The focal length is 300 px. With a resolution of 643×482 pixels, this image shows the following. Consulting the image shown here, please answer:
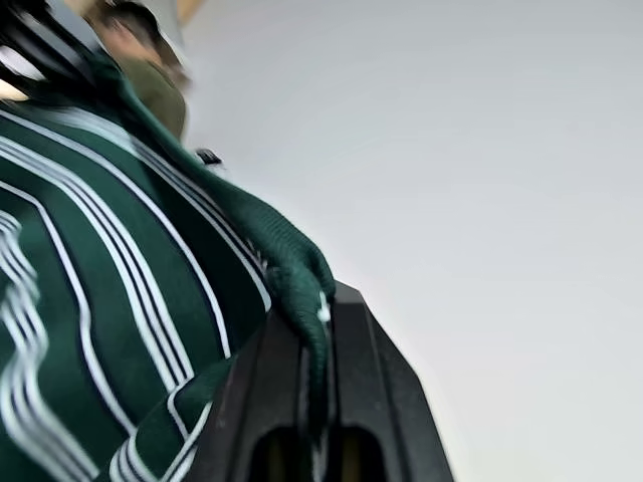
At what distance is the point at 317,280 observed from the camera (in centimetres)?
7.6

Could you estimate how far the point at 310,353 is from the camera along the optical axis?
63 mm

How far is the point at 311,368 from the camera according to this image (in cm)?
6.2

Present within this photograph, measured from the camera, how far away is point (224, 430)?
58 mm

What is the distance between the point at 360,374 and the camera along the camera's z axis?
61mm

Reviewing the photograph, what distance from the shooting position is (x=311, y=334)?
0.213 feet
